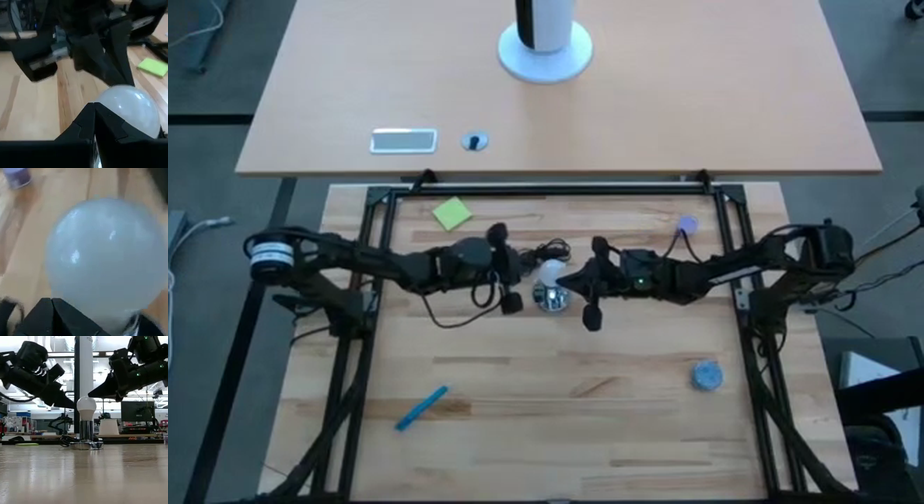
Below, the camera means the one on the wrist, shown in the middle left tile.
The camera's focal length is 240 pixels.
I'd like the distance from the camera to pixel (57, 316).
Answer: 8.6 cm
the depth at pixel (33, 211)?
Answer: 38.2 cm
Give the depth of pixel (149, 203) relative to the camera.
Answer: 36.2 cm
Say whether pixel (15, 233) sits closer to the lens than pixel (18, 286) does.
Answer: no
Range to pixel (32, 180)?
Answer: 45.6 cm
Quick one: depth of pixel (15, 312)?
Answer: 24.8 cm
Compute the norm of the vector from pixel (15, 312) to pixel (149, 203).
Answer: 23.4 cm
